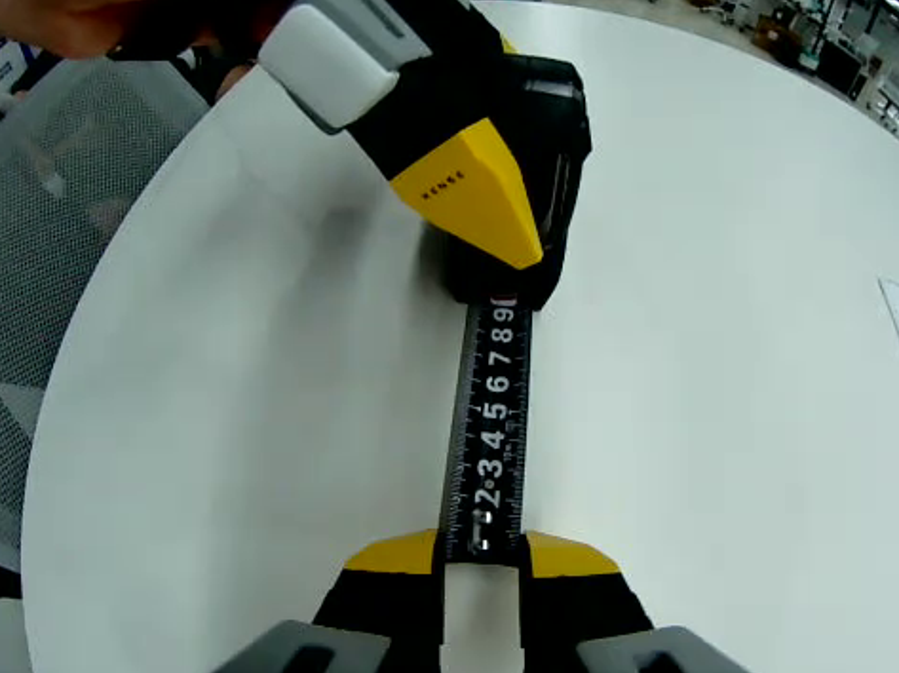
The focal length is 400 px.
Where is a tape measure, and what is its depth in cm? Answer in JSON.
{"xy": [483, 487], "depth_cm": 11.6}
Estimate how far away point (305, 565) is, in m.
0.12
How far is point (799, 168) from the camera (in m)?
0.24
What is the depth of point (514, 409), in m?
0.13
